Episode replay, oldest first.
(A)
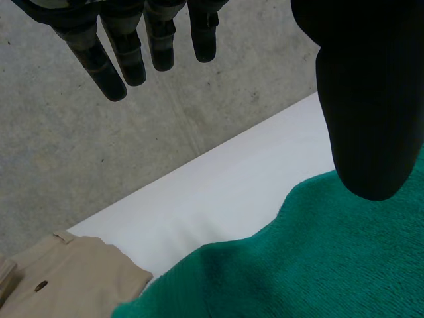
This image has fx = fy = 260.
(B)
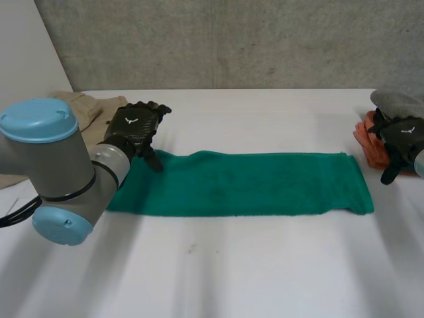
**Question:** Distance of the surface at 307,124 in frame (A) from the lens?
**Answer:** About 54.5 cm.

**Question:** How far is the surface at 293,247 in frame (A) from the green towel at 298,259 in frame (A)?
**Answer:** About 1.2 cm.

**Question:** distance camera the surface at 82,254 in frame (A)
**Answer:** About 36.5 cm.

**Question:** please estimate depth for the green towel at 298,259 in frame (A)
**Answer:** About 21.2 cm.

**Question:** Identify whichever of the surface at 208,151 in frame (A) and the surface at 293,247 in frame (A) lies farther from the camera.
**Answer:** The surface at 208,151 in frame (A).

